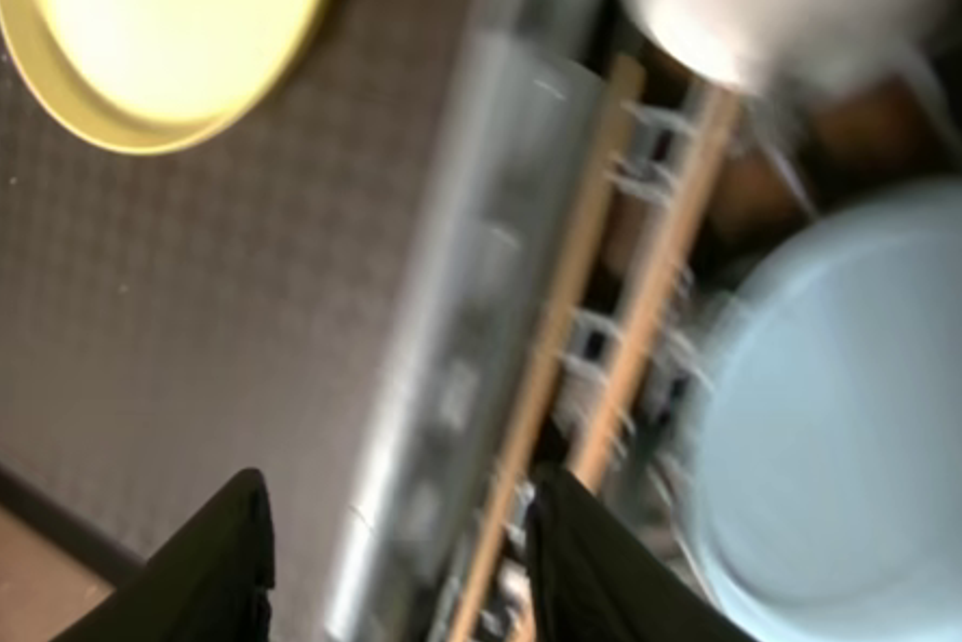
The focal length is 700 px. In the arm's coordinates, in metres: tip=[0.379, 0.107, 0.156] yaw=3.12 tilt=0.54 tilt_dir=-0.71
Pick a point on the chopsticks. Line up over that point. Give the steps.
Chopsticks: pixel (548, 351)
Going straight down, the gripper lands at: (580, 336)
Gap right in the picture ≈ -0.010 m
Gap up in the picture ≈ -0.005 m
Picture right, in the arm's axes = (cos(yaw), sin(yaw)) = (cos(3.12), sin(3.12)) = (-1.000, 0.022)
Picture up, in the arm's axes = (-sin(yaw), cos(yaw)) = (-0.022, -1.000)
Move = gap right × picture right + gap up × picture up = -0.010 × (-1.000, 0.022) + (-0.005) × (-0.022, -1.000) = (0.010, 0.005) m
New position = tip + move = (0.379, 0.107) + (0.010, 0.005) = (0.389, 0.112) m
Distance to move = √(0.010² + 0.005²) = 0.011 m
Already lined up (within 0.02 m)? 0.011 < 0.02, so yes
